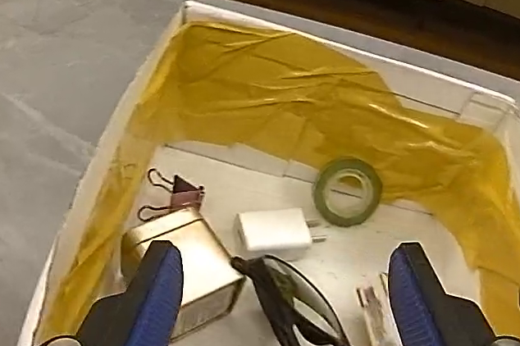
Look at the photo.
Query: The tape roll less wide than 0.8 inches?
Result: no
Query: How much distance lies between the tape roll located at column 346, row 193 and the small gold box located at column 213, row 285, point to point?
Result: 5 inches
Query: farther from camera: the small gold box located at column 213, row 285 or the tape roll?
Result: the tape roll
